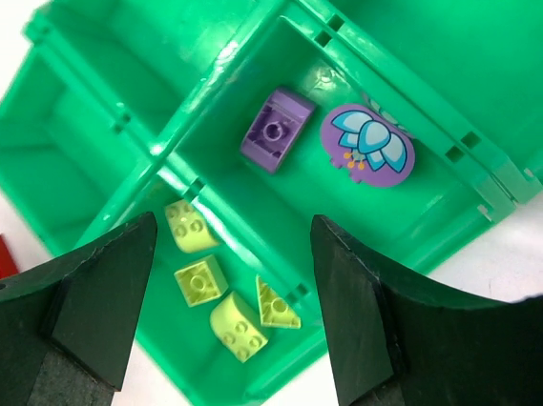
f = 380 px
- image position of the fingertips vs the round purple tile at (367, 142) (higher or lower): lower
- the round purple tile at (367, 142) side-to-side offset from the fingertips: right by 0.08 m
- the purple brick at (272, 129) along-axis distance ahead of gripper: 0.12 m
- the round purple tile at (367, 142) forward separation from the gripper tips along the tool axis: 0.09 m
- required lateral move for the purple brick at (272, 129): right
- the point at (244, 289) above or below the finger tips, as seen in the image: below
